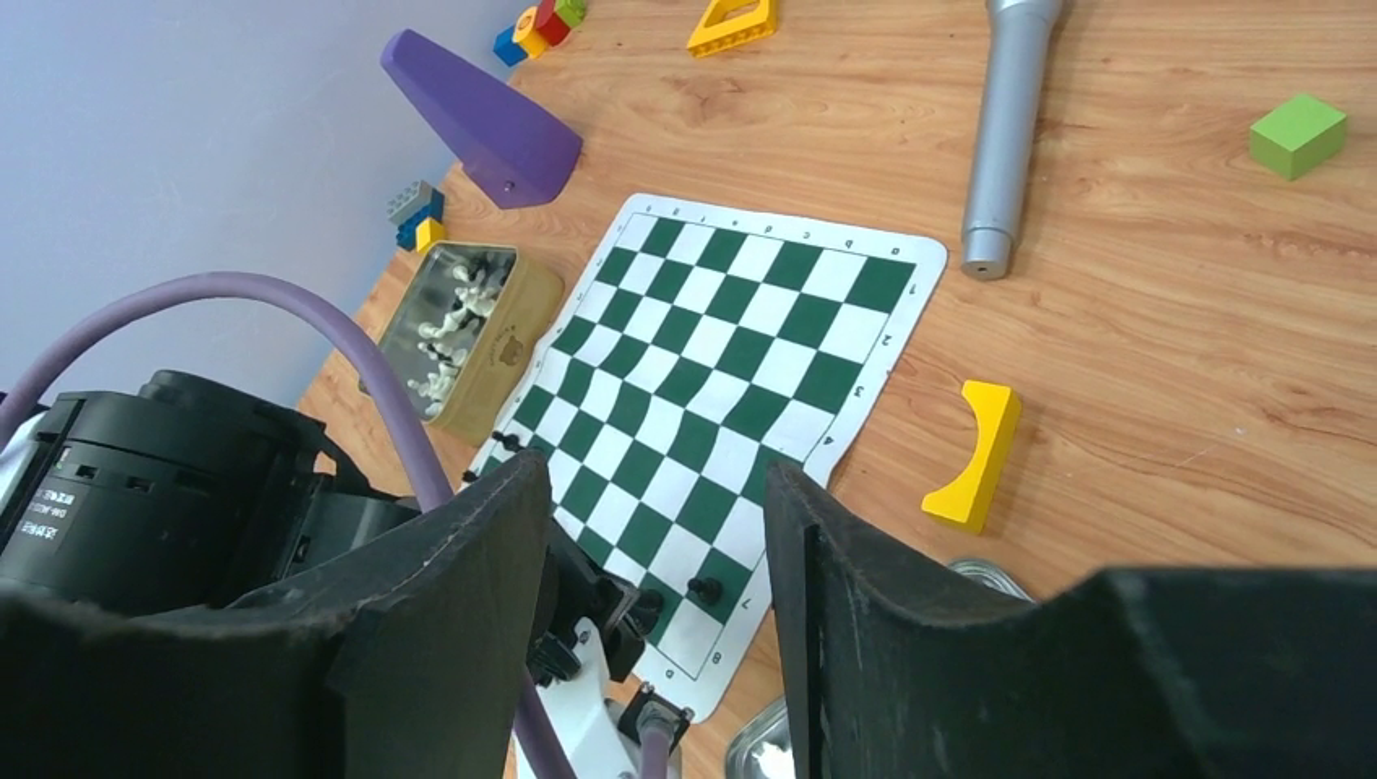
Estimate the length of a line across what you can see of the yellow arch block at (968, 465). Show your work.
Real span ≈ 7.6 cm
Endpoints: (949, 523), (996, 385)
Apparent span = sqrt((996 - 949)^2 + (523 - 385)^2) = 146 px
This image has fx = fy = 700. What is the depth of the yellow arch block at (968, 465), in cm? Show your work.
Distance = focal length * real span / apparent span = 700 * 7.6 / 146 = 36.4 cm
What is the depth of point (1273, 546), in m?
0.290
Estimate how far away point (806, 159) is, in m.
0.549
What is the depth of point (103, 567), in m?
0.197
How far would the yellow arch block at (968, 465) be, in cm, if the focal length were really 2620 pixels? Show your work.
Distance = focal length * real span / apparent span = 2620 * 7.6 / 146 = 136.4 cm
